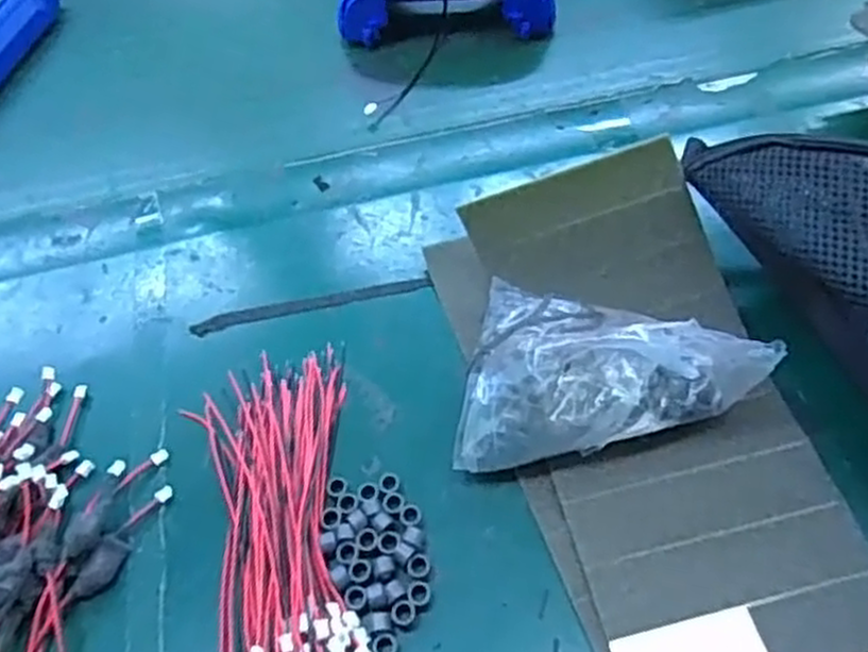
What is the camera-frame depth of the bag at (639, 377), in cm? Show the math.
Edge pixels: (487, 296), (784, 357)
True size across the line of sight ~ 14.4 cm
Size in the image = sqrt((784 - 487)**2 + (357 - 296)**2) = 303 px
Focal length ~ 810 px
Distance from the camera = focal length * true size / size in the image = 810 * 14.4 / 303 = 38.5 cm
